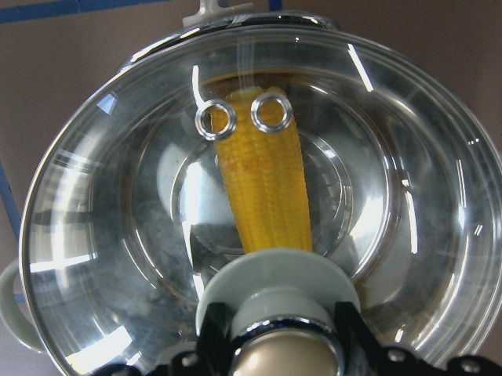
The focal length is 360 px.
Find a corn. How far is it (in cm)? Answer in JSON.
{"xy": [260, 164], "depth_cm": 20.8}
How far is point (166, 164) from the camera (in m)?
0.23
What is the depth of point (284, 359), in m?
0.12
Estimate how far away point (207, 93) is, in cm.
17.9
